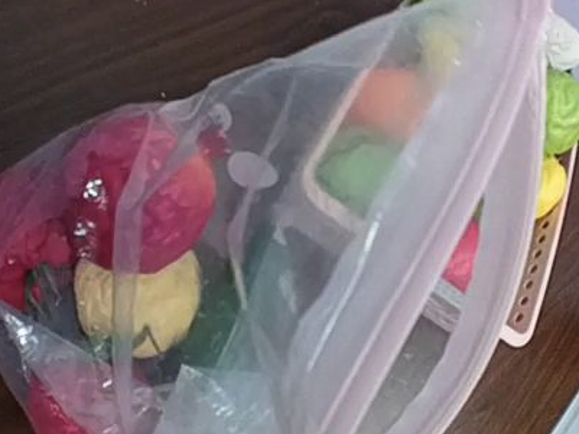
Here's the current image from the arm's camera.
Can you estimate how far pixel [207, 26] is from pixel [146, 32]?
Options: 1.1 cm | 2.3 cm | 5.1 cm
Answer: 5.1 cm
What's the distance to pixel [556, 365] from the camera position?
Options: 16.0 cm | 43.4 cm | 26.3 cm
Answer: 43.4 cm
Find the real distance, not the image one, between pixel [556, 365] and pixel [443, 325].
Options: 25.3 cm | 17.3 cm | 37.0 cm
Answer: 17.3 cm
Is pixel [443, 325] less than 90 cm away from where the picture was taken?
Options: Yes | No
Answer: Yes
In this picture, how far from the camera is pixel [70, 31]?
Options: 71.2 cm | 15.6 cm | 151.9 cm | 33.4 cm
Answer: 33.4 cm
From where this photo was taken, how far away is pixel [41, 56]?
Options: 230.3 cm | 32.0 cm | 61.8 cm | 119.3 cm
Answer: 32.0 cm
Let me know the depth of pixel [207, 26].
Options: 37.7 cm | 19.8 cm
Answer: 37.7 cm
